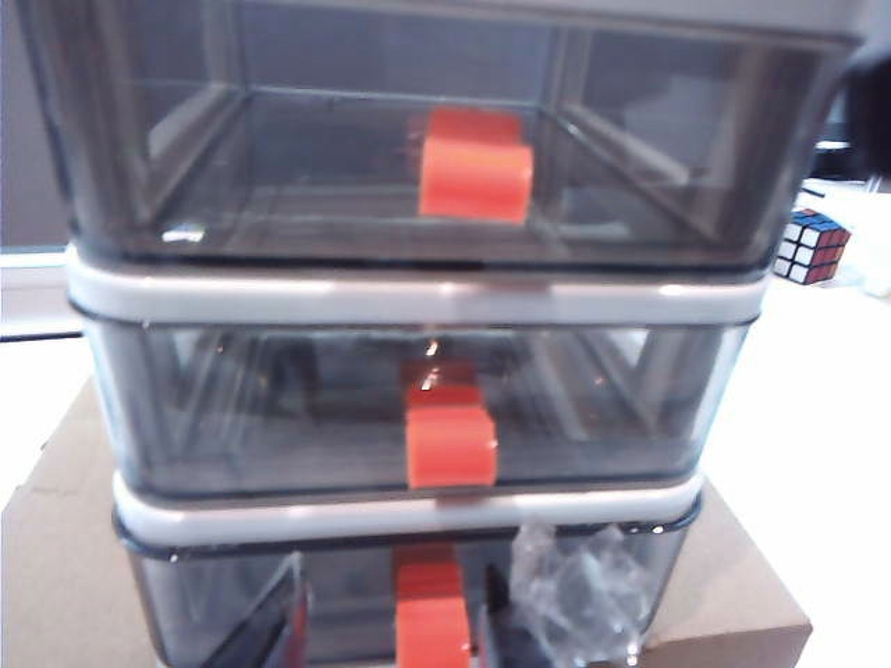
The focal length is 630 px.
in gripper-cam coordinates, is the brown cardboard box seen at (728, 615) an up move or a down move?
down
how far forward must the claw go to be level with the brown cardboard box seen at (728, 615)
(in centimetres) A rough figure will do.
6 centimeters
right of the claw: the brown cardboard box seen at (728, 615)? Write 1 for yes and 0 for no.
1
